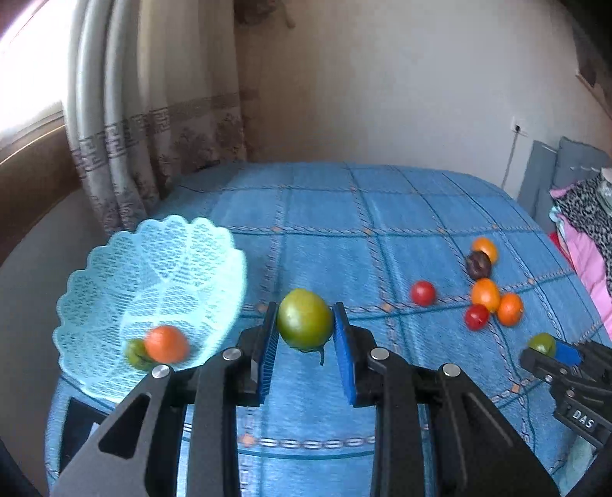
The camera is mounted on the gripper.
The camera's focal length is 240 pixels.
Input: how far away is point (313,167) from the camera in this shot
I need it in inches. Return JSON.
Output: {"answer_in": 20.2}
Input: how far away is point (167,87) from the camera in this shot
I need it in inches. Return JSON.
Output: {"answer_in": 14.6}
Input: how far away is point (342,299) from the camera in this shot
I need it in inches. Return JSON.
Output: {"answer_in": 9.4}
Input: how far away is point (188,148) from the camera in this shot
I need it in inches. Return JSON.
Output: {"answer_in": 20.4}
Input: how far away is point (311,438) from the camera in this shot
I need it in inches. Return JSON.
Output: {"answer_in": 5.3}
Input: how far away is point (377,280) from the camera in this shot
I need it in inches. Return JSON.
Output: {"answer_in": 10.2}
